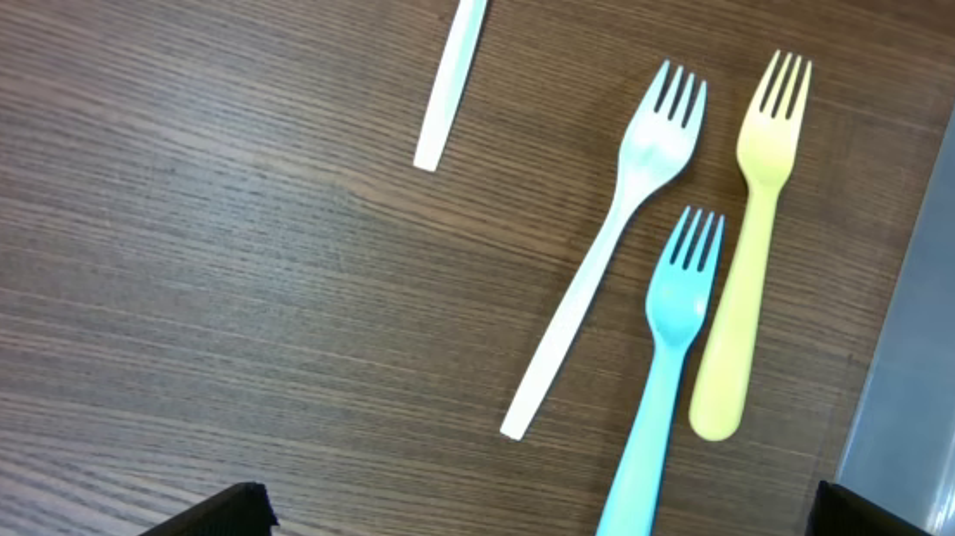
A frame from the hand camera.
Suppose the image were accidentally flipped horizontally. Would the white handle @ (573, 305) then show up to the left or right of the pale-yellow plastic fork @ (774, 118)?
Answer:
Right
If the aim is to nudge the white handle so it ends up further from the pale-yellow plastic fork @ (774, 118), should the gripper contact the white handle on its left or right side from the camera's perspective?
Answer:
Right
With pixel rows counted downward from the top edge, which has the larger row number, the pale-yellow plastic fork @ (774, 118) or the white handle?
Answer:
The white handle
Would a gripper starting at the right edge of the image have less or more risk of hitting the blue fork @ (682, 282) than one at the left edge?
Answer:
More
